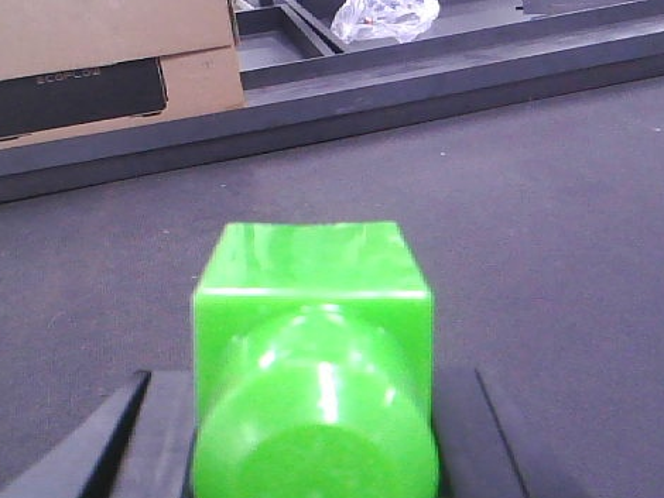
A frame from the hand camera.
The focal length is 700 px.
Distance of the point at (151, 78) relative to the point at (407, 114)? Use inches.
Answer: 14.7 inches.
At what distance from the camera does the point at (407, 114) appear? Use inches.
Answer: 40.7 inches.
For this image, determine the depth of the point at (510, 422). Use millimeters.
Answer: 102 millimeters.
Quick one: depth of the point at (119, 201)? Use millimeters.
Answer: 896 millimeters.
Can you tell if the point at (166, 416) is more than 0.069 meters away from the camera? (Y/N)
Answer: Y.
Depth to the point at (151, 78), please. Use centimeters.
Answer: 90.8 centimeters.
